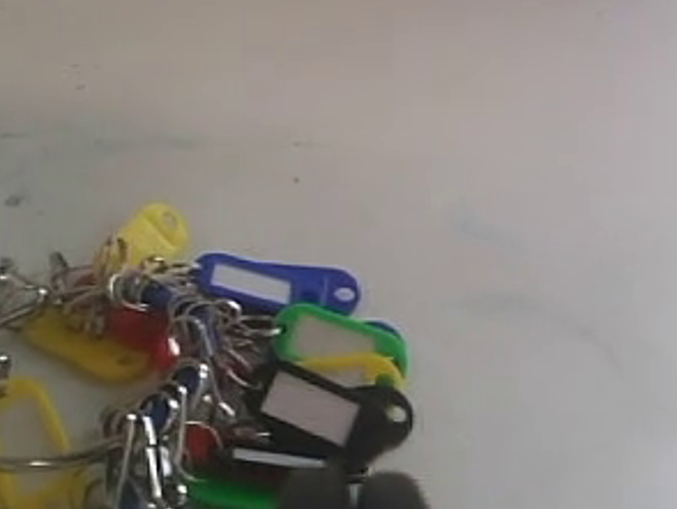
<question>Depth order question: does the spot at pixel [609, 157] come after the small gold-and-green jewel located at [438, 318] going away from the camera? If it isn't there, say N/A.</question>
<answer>N/A</answer>
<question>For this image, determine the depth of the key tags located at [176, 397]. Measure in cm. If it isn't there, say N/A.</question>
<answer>33.2 centimeters from the camera.</answer>
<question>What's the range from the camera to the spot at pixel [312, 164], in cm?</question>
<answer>About 49.4 centimeters from the camera.</answer>
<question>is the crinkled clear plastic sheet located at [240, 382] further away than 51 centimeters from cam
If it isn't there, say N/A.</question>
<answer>N/A</answer>
